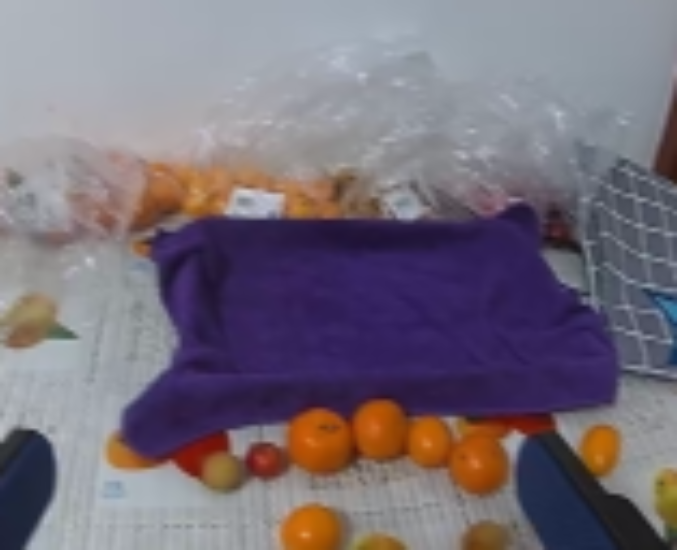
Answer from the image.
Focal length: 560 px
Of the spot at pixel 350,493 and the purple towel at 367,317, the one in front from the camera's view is the spot at pixel 350,493.
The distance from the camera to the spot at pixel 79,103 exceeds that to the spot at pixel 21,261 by thirteen centimetres.
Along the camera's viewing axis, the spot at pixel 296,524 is twenty-nine centimetres out.
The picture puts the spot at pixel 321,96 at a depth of fifty-nine centimetres.
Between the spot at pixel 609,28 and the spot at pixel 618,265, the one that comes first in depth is the spot at pixel 618,265.
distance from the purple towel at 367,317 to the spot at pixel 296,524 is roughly twenty-two centimetres
